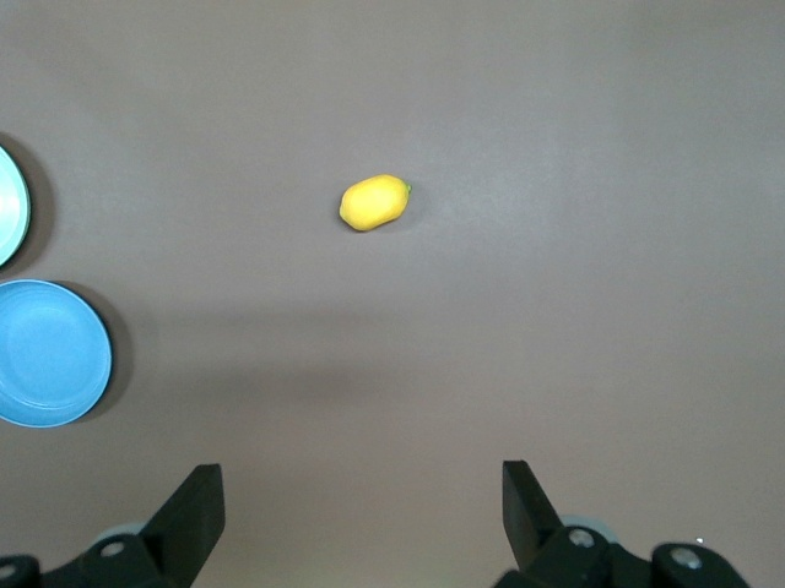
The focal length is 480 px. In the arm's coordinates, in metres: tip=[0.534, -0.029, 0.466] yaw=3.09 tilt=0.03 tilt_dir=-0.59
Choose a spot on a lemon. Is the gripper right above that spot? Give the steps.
Lemon: at (377, 199)
Where the gripper would land: (392, 304)
Error right in the image ≈ -0.015 m
Error up in the image ≈ 0.132 m
Image right, in the arm's axes = (cos(yaw), sin(yaw)) = (cos(3.09), sin(3.09)) = (-0.999, 0.052)
Image up, in the arm's axes = (-sin(yaw), cos(yaw)) = (-0.052, -0.999)
Move = error right × image right + error up × image up = -0.015 × (-0.999, 0.052) + 0.132 × (-0.052, -0.999) = (0.008, -0.133) m
Goal = tip + move = (0.534, -0.029) + (0.008, -0.133) = (0.542, -0.162) m
Length of the move = √(0.008² + (-0.133)²) = 0.133 m
Lined up (within 0.02 m)? 0.133 ≥ 0.02, so no
